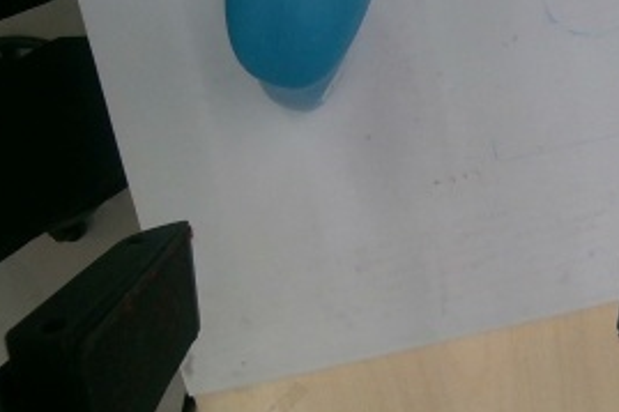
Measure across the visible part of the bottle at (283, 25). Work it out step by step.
Physical size ≈ 4.8 cm
Edge pixels: (226, 25), (360, 25)
Apparent size = 360 - 226 = 134 px
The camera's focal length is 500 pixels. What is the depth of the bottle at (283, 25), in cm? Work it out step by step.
Depth = focal length · physical size / apparent size = 500 · 4.8 / 134 = 17.9 cm
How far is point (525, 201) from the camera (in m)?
0.363
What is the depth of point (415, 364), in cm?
37.9
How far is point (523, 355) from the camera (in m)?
0.384
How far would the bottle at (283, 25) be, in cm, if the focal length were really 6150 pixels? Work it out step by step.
Depth = focal length · physical size / apparent size = 6150 · 4.8 / 134 = 220.3 cm
